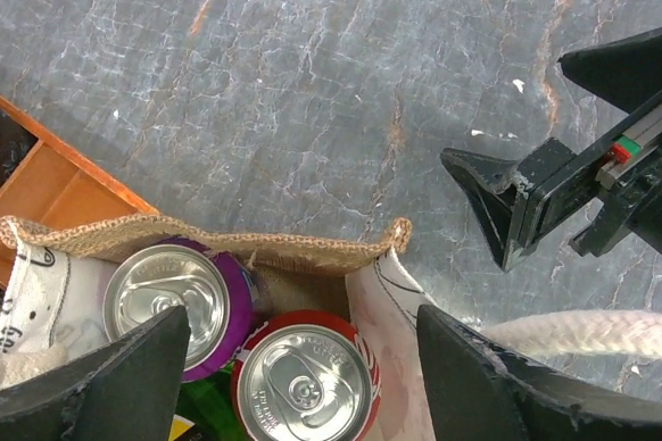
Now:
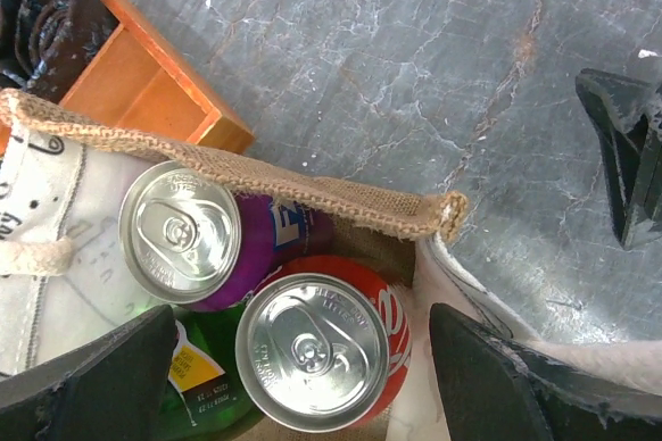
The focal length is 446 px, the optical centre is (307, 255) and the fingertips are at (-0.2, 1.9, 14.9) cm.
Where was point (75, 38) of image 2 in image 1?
out of view
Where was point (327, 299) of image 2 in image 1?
[315, 345]
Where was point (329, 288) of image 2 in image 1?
[314, 335]
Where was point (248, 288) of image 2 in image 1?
[235, 347]
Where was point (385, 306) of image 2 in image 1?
[360, 345]
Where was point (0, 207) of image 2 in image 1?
[6, 322]
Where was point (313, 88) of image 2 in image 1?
[230, 179]
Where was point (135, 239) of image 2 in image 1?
[119, 330]
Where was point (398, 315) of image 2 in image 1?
[370, 352]
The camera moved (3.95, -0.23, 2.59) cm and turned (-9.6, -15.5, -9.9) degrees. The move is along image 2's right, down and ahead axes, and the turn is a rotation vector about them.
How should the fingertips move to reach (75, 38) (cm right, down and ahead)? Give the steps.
In image 1: out of view, so can't triangulate
Depth: about 24.5 cm
Right of the camera: about -12.9 cm
Down from the camera: about -12.2 cm
Offset = (right, down, depth) - fingertips = (-12.9, -12.2, 24.5) - (-0.2, 1.9, 14.9) = (-12.7, -14.1, 9.6) cm
Between the fingers? no
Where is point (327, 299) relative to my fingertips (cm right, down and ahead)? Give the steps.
In image 1: (315, 345)
Lens distortion: small
Corrected for the turn = (315, 345) rotated by (9.6, 15.5, 9.9) degrees = (428, 282)
Disparity in x = 428 - 327 = 101 px
Pixels from centre = 428 - 307 = 121 px
Depth = (focal length * move right - pixels from centre * move ahead) / disparity = (446 * 3.95 - 121 * 2.59) / 101 = (1761.7 - 313.39) / 101 = 1448.31 / 101 = 14.3 cm
Right of the camera = (x - centre x) * depth / focal length = (327 - 307) * 14.3 / 446 = 0.6 cm
Down from the camera = (y - centre y) * depth / focal length = (299 - 255) * 14.3 / 446 = 1.4 cm
Offset = (right, down, depth) - fingertips = (0.6, 1.4, 14.3) - (-0.2, 1.9, 14.9) = (0.8, -0.5, -0.6) cm
Between the fingers? yes
